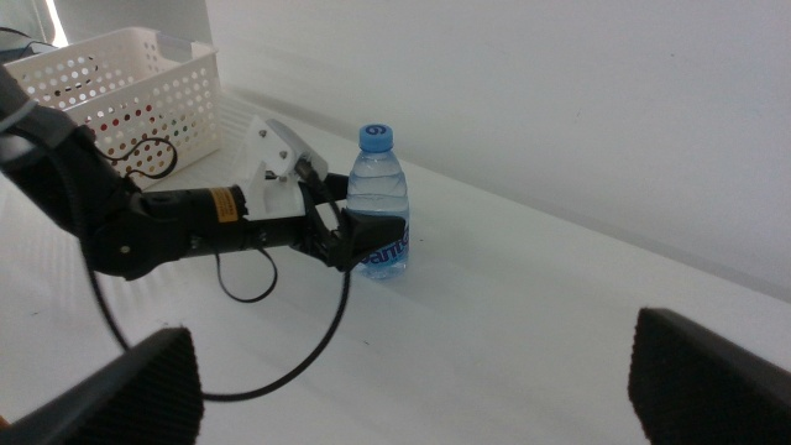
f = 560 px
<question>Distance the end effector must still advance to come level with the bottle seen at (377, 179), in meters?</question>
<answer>roughly 0.417 meters</answer>
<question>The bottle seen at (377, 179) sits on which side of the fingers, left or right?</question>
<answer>left</answer>
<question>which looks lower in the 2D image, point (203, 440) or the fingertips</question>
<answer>point (203, 440)</answer>
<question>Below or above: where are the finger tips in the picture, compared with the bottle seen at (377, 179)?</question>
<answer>below</answer>
